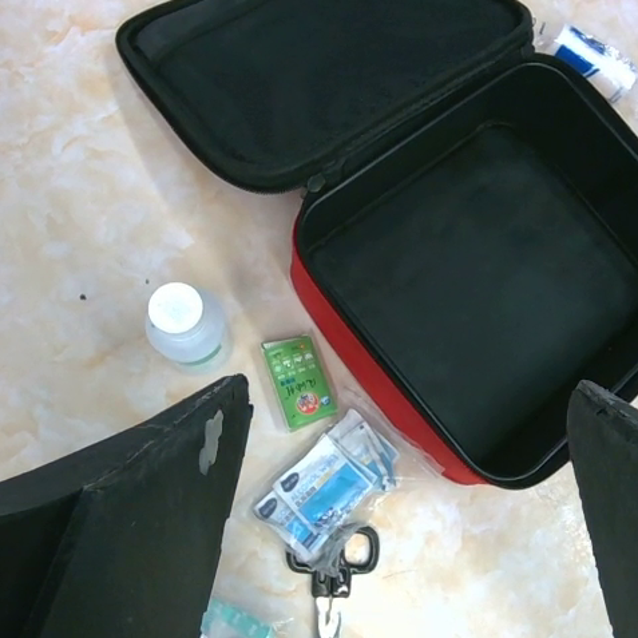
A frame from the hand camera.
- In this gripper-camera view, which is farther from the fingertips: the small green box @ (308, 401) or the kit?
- The kit.
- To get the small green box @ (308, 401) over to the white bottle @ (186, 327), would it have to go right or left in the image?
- Left.
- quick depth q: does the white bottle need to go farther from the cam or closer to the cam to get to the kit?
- Farther.
